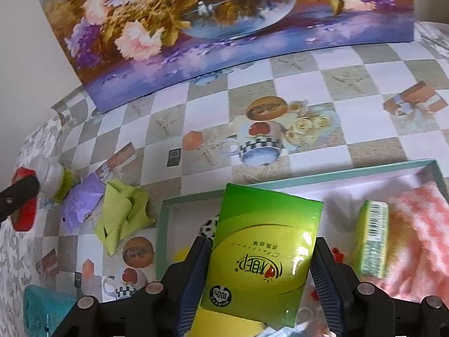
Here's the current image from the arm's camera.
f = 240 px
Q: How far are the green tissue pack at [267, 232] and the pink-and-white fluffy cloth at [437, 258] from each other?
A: 5.5 inches
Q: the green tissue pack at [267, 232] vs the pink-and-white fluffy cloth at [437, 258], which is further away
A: the pink-and-white fluffy cloth
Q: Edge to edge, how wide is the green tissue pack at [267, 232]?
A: 1.7 inches
